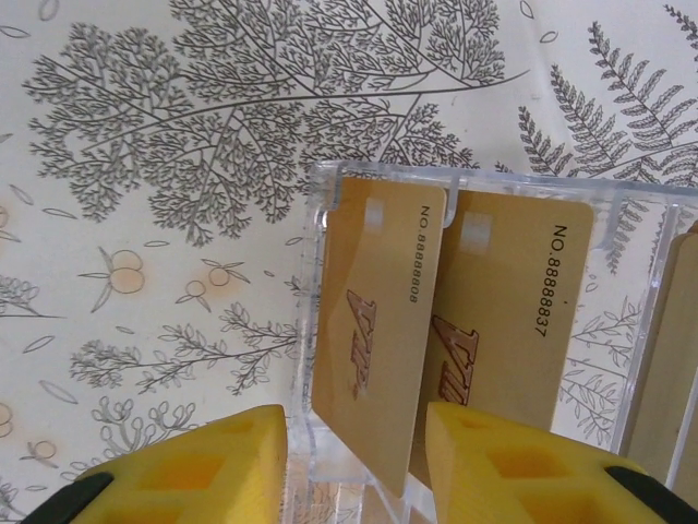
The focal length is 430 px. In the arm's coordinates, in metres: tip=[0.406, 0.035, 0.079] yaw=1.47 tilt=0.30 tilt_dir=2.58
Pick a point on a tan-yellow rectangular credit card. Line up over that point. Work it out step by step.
Tan-yellow rectangular credit card: at (384, 228)
Where the gripper would land: (336, 351)
Offset right in the picture ≈ 0.013 m
Offset up in the picture ≈ 0.040 m
Picture right, in the arm's axes = (cos(yaw), sin(yaw)) = (cos(1.47), sin(1.47)) = (0.101, 0.995)
Picture up, in the arm's axes = (-sin(yaw), cos(yaw)) = (-0.995, 0.101)
Move = offset right * picture right + offset up * picture up = 0.013 * (0.101, 0.995) + 0.040 * (-0.995, 0.101) = (-0.038, 0.017) m
New position = tip + move = (0.406, 0.035) + (-0.038, 0.017) = (0.368, 0.052) m
Length of the move = sqrt((-0.038)^2 + 0.017^2) = 0.042 m
Lined up already (within 0.02 m)? 0.042 >= 0.02, so no
